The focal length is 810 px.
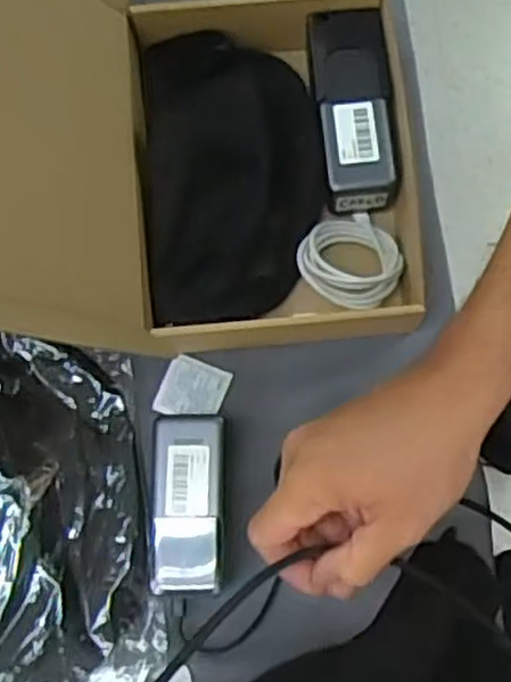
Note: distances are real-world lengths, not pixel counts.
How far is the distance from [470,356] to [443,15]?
1.324 m

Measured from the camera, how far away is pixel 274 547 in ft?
1.332

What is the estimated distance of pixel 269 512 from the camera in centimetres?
40.2

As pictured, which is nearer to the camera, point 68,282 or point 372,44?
point 68,282

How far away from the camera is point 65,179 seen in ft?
1.844

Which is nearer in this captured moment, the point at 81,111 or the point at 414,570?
the point at 414,570

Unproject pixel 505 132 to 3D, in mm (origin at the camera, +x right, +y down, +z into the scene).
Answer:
(459, -380, 1473)

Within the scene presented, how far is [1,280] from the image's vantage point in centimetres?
49.0

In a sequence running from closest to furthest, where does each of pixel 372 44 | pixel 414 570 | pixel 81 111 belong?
pixel 414 570 < pixel 81 111 < pixel 372 44

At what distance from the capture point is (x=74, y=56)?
59.3cm

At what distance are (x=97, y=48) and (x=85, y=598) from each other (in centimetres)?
40.5

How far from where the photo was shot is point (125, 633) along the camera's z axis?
0.596 meters

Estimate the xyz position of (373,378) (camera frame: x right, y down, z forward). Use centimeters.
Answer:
(9.6, 3.0, 64.8)

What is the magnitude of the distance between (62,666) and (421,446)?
352mm

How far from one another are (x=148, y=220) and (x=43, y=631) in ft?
1.015

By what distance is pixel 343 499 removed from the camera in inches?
15.05

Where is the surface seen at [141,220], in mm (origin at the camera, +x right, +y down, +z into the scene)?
(-83, -88, 600)

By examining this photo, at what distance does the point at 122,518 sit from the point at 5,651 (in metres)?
0.122

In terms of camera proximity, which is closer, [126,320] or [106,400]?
[126,320]

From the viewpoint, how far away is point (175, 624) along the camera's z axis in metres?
0.588

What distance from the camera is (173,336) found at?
583mm

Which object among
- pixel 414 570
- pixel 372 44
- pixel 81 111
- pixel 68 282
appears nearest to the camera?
pixel 414 570

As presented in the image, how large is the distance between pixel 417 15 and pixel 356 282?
110.2 cm
